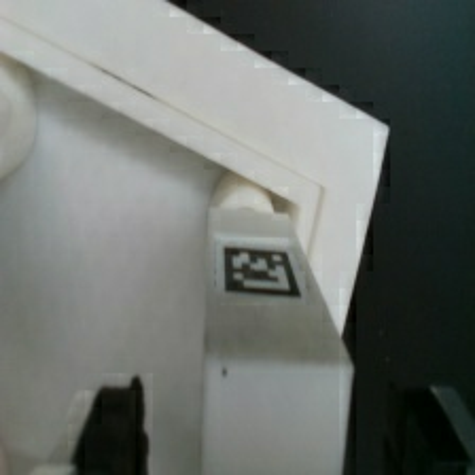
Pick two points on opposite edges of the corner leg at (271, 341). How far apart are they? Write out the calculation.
Physical size: about 2.9 cm
Edges: (206, 341), (340, 341)
Apparent size = 340 - 206 = 134 px
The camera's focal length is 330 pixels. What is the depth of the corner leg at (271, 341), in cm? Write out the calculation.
Depth = focal length * physical size / apparent size = 330 * 2.9 / 134 = 7.1 cm
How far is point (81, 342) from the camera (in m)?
0.17
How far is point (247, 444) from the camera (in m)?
0.07
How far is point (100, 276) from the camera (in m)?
0.17
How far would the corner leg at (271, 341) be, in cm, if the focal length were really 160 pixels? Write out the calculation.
Depth = focal length * physical size / apparent size = 160 * 2.9 / 134 = 3.5 cm
